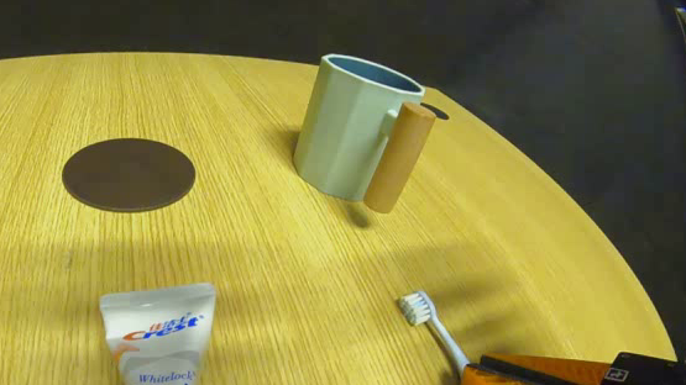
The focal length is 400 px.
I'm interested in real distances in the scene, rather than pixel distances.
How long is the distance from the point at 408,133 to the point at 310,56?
18.79 inches

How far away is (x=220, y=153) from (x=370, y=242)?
141mm

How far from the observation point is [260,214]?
260mm

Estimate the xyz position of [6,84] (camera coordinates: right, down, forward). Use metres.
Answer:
(-0.349, -0.161, 0.310)

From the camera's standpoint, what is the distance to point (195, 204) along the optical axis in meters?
0.244

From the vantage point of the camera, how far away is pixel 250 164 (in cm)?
30.8

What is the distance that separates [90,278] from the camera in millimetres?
166

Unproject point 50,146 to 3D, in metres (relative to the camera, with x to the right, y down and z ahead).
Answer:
(-0.219, -0.050, 0.243)

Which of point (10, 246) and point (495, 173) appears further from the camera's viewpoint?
point (495, 173)

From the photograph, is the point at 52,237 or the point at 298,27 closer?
the point at 52,237

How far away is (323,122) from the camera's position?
291 millimetres

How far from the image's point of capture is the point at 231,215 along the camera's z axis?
0.247 m

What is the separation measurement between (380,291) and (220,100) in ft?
0.924

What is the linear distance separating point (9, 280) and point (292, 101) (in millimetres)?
376

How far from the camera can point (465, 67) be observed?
0.824m

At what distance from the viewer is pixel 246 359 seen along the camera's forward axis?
0.548 feet

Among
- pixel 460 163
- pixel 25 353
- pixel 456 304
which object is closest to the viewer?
pixel 25 353
